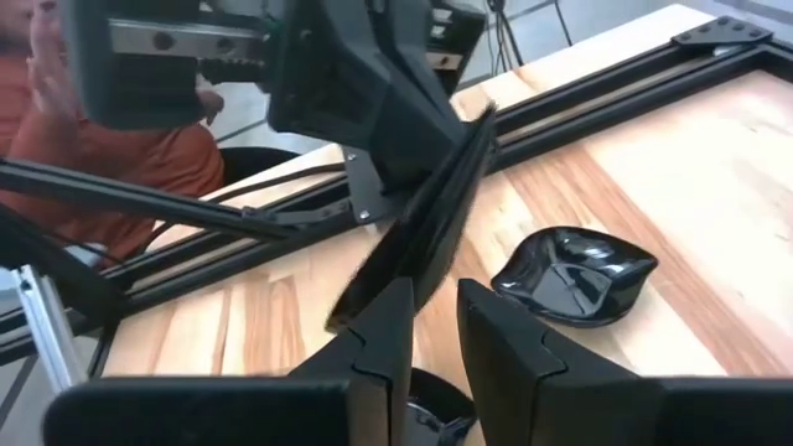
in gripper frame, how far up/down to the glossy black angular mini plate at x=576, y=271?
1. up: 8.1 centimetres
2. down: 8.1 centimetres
2.
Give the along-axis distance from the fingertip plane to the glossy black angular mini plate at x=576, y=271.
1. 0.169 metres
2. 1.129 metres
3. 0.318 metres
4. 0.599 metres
1.
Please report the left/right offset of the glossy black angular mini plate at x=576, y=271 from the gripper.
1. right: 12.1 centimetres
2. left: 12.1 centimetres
1.
